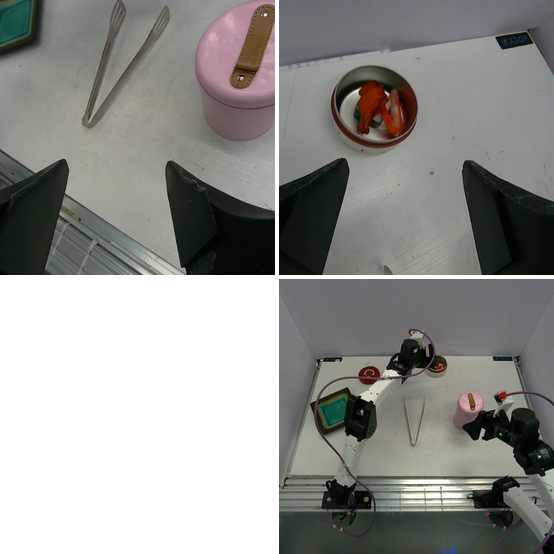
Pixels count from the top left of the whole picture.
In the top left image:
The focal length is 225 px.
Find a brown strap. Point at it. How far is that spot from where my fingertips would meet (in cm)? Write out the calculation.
Where the fingertips would meet: at (116, 165), depth ≈ 14.9 cm
Brown strap: at (252, 37), depth ≈ 20.2 cm
Forward = object depth - fingertip depth = 20.2 - 14.9 = 5.3 cm
Right of the fingertips ≈ 12.2 cm
Down from the fingertips ≈ -11.1 cm
Straight-line distance = √(forward² + right² + down²) = √(5.3² + 12.2² + (-11.1)²) = 17.3 cm
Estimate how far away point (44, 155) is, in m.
0.483
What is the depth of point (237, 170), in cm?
33.6
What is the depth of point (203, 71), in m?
0.224
